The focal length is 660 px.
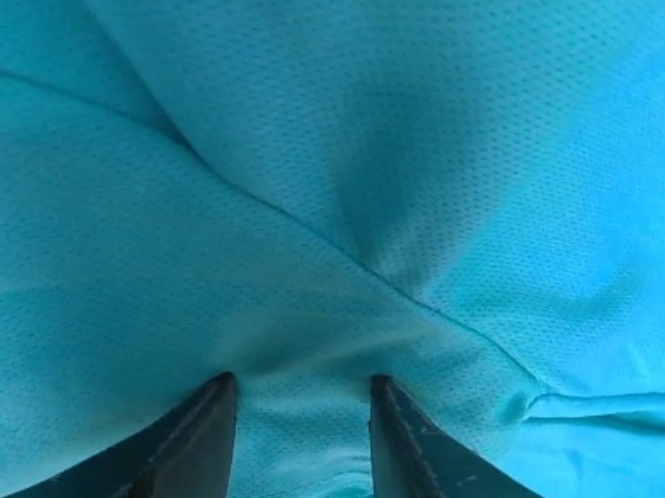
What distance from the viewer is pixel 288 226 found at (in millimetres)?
129

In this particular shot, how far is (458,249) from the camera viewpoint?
0.143m

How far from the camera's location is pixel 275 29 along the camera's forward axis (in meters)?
0.108

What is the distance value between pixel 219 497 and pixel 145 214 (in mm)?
58

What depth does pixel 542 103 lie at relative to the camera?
0.130 m

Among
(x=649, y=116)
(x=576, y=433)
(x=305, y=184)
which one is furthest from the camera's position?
(x=576, y=433)

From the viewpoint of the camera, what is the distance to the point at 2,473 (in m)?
0.135

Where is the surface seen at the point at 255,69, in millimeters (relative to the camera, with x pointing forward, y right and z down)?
(110, -13, -29)

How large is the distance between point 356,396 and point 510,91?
7.9 cm

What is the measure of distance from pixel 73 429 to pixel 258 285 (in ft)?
0.167

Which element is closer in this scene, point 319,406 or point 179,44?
point 179,44

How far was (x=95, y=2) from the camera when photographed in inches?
3.83

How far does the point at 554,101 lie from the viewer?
13.1 cm

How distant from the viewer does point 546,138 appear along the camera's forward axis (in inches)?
5.36

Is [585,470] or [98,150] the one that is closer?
[98,150]

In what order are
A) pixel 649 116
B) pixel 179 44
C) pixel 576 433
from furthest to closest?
pixel 576 433, pixel 649 116, pixel 179 44

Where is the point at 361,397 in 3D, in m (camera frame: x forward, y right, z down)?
(0.162, 0.007, 0.037)

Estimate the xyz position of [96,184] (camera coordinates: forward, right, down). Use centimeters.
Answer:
(11.2, -4.0, -1.1)

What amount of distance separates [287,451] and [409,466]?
7.9cm

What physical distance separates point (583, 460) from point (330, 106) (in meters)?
0.169

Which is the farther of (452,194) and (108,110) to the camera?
(452,194)

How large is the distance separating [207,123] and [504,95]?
55mm

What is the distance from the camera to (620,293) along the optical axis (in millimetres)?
179
